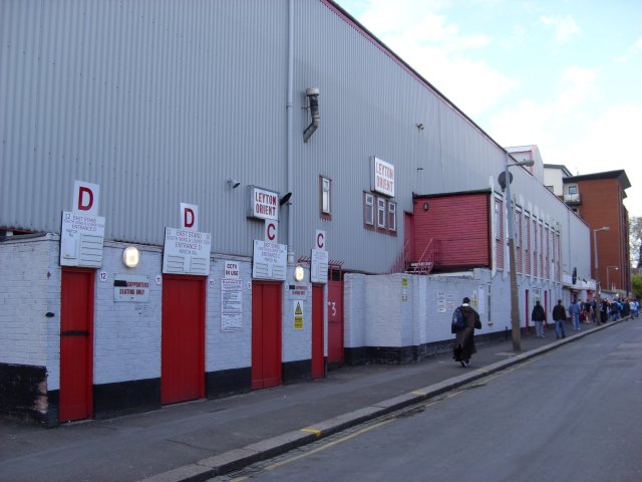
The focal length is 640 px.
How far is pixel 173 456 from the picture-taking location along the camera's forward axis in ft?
24.5

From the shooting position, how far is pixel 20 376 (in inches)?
355

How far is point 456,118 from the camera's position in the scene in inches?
1197

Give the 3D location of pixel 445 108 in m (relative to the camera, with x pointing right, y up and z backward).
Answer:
(5.64, 5.95, -29.02)

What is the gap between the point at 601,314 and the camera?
4588 centimetres

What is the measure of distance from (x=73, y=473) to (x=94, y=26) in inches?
351

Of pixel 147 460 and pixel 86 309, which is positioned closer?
pixel 147 460

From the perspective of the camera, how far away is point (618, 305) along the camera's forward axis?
48.8 metres

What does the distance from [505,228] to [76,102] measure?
20709 millimetres

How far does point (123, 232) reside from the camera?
12.7 m

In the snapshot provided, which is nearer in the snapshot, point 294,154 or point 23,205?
point 23,205

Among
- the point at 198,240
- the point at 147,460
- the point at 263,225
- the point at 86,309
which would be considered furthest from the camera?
the point at 263,225

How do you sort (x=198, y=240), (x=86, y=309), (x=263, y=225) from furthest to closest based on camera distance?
(x=263, y=225)
(x=198, y=240)
(x=86, y=309)

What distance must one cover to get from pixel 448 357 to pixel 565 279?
30.3m

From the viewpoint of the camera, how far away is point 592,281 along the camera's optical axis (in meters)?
62.9

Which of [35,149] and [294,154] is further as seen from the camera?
[294,154]

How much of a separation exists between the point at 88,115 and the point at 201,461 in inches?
299

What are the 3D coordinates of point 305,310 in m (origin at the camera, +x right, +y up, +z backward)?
(-0.35, -1.59, -14.62)

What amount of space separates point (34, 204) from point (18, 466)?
18.0 feet

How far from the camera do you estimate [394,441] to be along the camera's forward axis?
27.9 feet

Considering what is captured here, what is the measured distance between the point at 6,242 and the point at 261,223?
25.5ft

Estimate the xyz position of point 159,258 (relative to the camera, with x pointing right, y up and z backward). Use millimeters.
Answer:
(-2732, -298, -10906)

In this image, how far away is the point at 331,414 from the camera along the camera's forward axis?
1020cm
